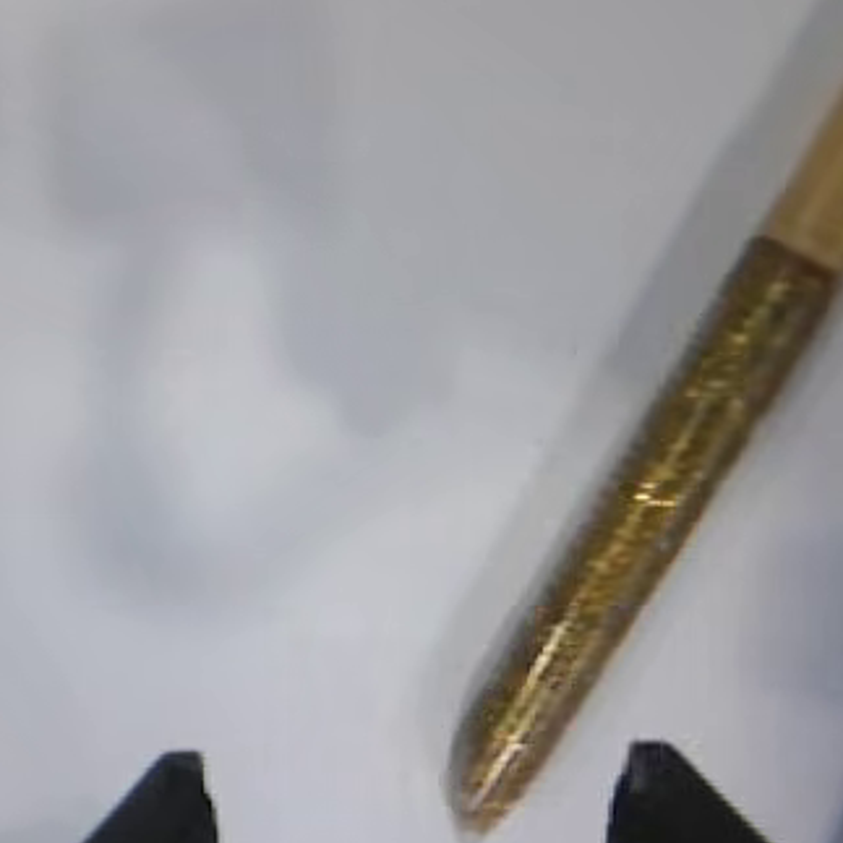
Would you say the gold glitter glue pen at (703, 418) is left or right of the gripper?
right
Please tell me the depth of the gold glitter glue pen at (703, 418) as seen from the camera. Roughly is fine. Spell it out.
seventeen centimetres
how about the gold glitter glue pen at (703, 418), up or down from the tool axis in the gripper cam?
up
